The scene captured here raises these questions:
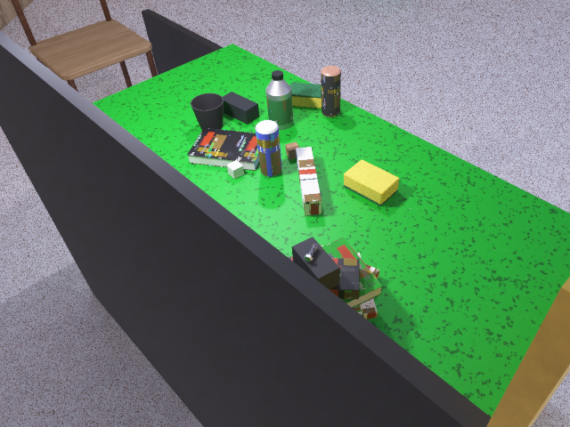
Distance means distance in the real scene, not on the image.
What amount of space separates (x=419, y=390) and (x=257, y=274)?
0.656ft

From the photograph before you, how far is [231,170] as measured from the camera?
121.2 centimetres

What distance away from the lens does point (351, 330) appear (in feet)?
1.37

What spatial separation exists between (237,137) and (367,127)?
0.35 meters

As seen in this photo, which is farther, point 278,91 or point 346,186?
point 278,91

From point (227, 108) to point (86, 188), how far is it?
0.57 meters

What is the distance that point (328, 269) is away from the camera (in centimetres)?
82.9

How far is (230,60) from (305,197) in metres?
0.77

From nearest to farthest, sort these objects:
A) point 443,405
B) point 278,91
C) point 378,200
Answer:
point 443,405 → point 378,200 → point 278,91

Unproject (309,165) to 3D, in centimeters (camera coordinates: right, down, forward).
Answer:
(5.8, -11.3, 117.6)

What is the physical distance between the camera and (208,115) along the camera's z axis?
1.32 m

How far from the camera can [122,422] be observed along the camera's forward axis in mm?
1553

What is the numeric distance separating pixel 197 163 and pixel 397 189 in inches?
19.88

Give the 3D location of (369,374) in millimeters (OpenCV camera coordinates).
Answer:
(73, 140, 430)

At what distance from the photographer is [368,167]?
3.808 ft

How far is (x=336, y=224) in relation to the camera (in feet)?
3.58

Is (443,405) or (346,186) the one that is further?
(346,186)

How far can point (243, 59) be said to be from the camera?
1.66 metres

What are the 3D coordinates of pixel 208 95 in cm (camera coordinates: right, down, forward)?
(-20.6, -32.1, 136.9)

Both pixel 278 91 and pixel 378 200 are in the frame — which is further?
pixel 278 91

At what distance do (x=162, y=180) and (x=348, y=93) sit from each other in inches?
94.12

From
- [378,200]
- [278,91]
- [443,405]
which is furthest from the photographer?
[278,91]

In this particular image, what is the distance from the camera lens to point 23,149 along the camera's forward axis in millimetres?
1282
